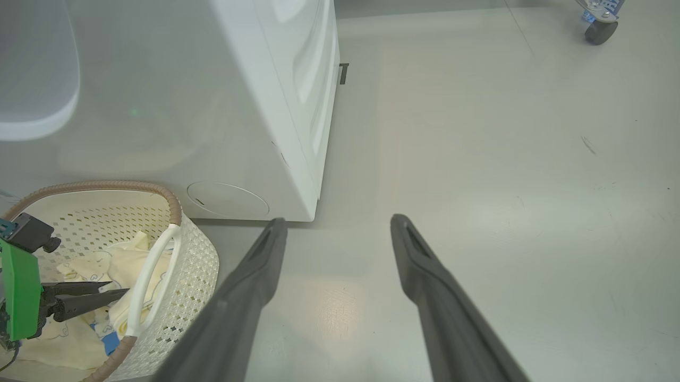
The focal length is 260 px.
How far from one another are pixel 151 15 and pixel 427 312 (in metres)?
0.21

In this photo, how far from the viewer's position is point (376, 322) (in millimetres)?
340

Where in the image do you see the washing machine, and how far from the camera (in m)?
(298, 106), 0.299 m

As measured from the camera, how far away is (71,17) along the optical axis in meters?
0.15

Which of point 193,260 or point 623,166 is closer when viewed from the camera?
point 193,260

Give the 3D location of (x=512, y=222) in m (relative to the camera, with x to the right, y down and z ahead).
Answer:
(0.259, 0.049, 0.389)

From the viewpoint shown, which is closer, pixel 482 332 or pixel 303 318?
pixel 482 332

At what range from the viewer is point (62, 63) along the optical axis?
8.01 inches

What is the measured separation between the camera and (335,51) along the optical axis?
1.832ft

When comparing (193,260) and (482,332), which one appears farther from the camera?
(193,260)

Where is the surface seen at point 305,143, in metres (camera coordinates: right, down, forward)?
(-0.041, -0.058, 0.335)

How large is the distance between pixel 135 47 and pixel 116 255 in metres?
0.28

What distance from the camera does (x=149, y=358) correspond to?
0.836ft

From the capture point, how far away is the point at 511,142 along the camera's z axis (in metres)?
0.46

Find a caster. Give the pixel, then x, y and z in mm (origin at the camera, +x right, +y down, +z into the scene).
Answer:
(600, 28), at (583, -356, 551)

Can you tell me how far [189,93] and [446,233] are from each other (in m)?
0.36

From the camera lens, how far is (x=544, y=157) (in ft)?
1.44

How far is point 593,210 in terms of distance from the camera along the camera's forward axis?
0.38m

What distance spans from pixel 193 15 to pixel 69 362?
1.388 ft
